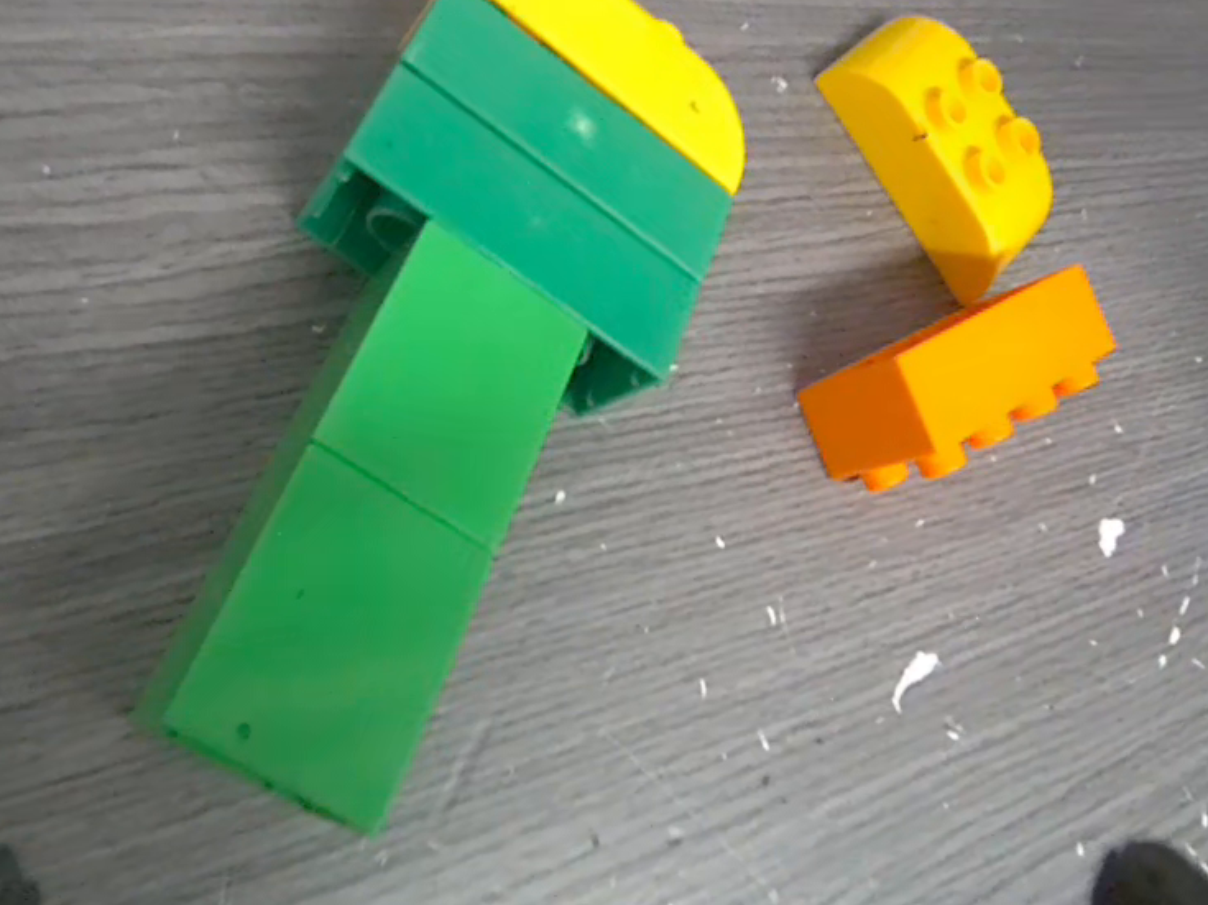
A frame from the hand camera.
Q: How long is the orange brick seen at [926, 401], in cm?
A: 6.7 centimetres
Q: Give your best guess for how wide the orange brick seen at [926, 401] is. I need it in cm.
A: 2.7 centimetres
